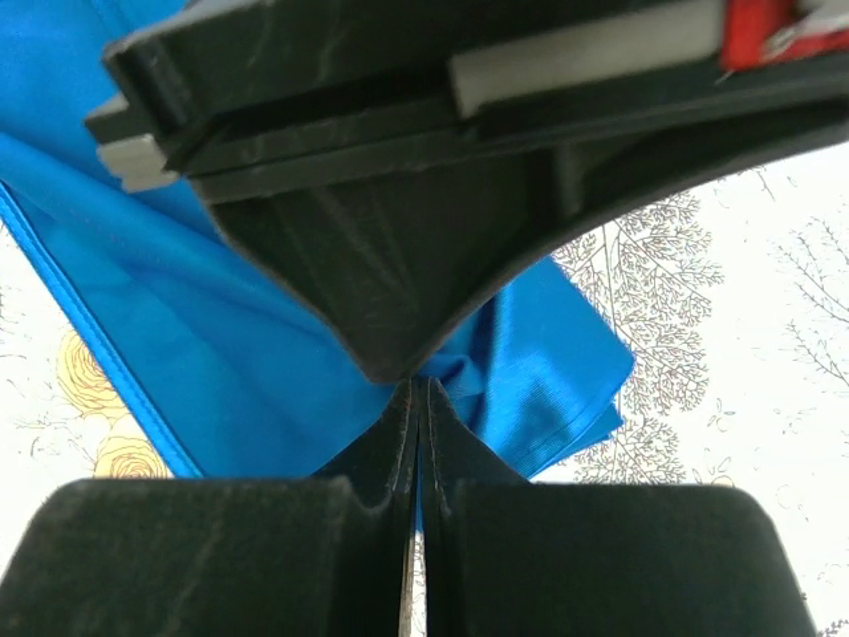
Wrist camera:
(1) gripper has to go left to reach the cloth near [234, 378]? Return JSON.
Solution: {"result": true}
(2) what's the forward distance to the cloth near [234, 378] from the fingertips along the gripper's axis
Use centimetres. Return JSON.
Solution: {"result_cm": 2}
